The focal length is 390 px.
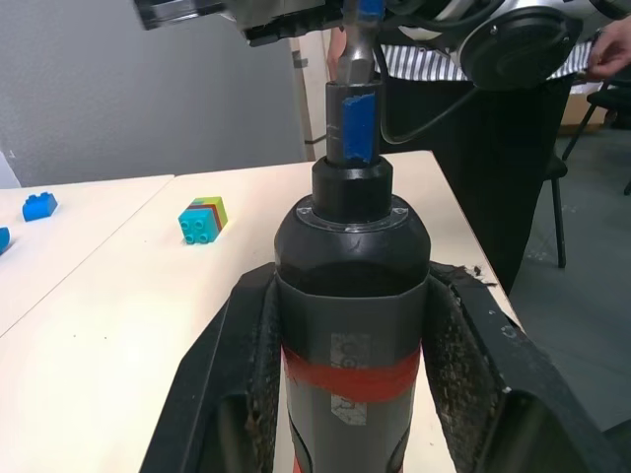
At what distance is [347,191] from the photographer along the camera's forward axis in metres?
0.074

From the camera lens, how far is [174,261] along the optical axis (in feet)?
1.280

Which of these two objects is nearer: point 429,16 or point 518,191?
point 429,16

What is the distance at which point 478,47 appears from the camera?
0.248 meters

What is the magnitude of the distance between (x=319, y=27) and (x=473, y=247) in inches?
10.26

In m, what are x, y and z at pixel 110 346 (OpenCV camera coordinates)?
(-0.155, 0.080, 0.293)

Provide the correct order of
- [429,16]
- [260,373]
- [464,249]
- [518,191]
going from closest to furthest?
[260,373] → [429,16] → [464,249] → [518,191]

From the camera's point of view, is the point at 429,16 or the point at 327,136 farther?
the point at 429,16

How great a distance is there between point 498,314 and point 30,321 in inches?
15.32

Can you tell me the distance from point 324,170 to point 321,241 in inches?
0.55

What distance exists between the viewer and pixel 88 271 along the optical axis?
395 millimetres

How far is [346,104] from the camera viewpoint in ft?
0.233

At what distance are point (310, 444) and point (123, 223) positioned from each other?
0.470 m

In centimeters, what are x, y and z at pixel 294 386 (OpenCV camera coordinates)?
(-0.5, 3.4, 9.1)

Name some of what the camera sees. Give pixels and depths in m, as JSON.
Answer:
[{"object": "stacked brick", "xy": [201, 216], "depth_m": 0.397}, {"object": "electric screwdriver", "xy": [350, 295], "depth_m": 0.075}]

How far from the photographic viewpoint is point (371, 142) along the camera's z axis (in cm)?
7.3

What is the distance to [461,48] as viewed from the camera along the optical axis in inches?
10.03

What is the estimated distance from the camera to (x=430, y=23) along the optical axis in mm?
240
